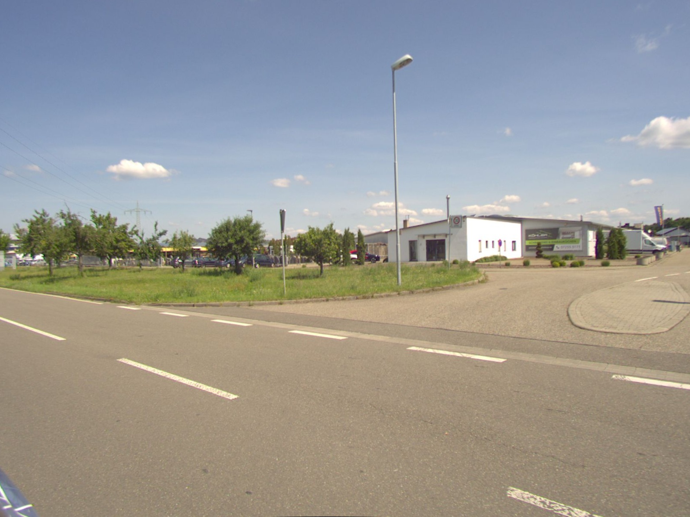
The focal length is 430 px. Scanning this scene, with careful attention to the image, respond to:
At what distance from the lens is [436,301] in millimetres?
13195

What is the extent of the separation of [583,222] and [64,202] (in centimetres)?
5465

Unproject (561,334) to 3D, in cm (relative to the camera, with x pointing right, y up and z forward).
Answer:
(402, -137, 816)

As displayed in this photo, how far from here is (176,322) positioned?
37.1 feet

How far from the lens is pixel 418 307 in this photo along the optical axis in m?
12.2

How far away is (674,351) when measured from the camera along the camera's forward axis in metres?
6.80

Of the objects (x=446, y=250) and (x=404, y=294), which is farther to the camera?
(x=446, y=250)

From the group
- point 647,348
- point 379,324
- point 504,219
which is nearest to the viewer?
point 647,348

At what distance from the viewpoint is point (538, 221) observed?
56.7 meters

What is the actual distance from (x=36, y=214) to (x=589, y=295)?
42462 mm

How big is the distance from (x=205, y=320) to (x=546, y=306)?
9.16 metres

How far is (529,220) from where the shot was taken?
57.5m

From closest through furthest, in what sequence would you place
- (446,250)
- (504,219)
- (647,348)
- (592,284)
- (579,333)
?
(647,348) → (579,333) → (592,284) → (446,250) → (504,219)

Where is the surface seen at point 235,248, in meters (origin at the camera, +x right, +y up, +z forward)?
(-7.23, 0.61, 28.04)

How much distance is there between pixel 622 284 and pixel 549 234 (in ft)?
143

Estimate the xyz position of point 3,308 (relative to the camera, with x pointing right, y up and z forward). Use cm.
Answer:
(-1242, -177, 1520)

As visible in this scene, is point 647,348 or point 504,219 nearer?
point 647,348

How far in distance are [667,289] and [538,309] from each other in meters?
6.19

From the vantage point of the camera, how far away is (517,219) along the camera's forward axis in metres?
59.4

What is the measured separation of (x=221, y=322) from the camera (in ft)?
36.1

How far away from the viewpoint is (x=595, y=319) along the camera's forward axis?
9.43 meters

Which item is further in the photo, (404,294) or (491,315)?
(404,294)

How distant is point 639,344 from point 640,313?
117 inches
